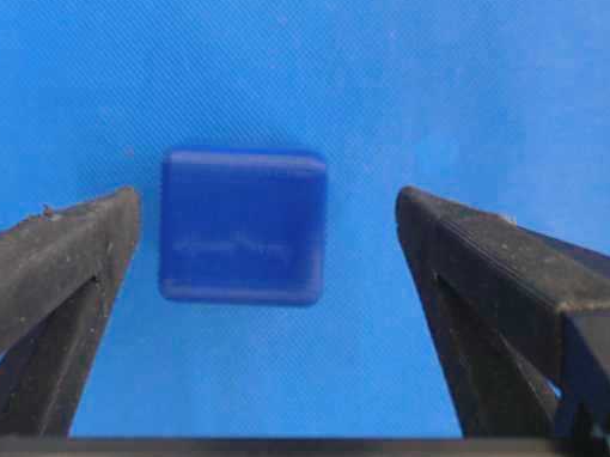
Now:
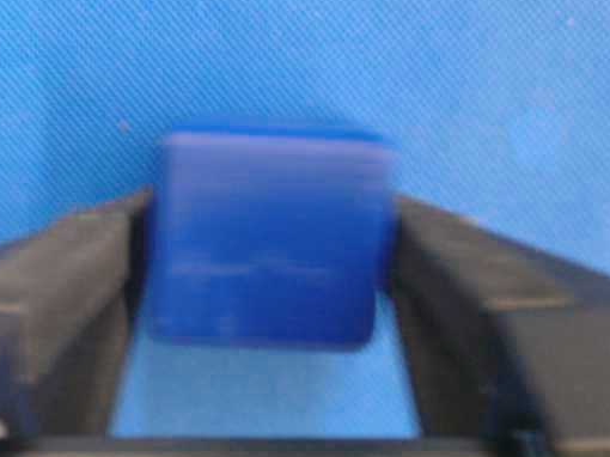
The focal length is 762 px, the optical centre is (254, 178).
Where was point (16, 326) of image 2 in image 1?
on the gripper
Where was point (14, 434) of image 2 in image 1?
on the gripper
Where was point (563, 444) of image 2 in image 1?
on the gripper
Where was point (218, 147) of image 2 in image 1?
[198, 169]
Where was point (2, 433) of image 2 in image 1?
on the gripper
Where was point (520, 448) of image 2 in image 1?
on the gripper
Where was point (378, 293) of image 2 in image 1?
moved
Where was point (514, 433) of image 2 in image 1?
on the gripper
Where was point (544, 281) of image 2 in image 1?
on the gripper
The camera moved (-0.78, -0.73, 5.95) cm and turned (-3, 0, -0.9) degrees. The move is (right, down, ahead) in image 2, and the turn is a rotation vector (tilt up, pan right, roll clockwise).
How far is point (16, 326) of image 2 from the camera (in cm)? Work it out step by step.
Match in image 1: it moves with the camera, so can't triangulate
Depth by eye ≈ 9.4 cm
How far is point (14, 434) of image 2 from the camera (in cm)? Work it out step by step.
Match in image 1: it moves with the camera, so can't triangulate
Depth by eye ≈ 9.4 cm
